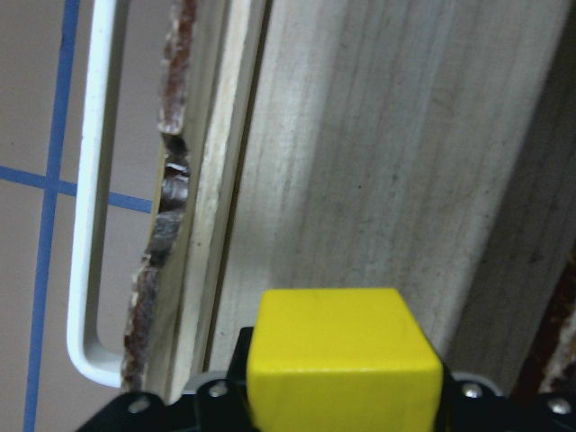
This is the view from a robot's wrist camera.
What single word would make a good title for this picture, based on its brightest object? Yellow
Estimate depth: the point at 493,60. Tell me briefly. Approximately 0.186 m.
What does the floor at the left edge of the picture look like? Beige with crossing blue lines
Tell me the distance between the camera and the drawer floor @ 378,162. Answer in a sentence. It's 0.197 m away.
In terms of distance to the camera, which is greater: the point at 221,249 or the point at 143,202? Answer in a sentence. The point at 143,202 is more distant.
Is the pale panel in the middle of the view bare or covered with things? The part of the panel that can be seen is bare.
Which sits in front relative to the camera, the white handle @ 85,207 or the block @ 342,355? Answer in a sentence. Pretty sure it's the block.
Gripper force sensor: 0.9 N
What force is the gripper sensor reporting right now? The gripper force sensor reports 0.9 N.
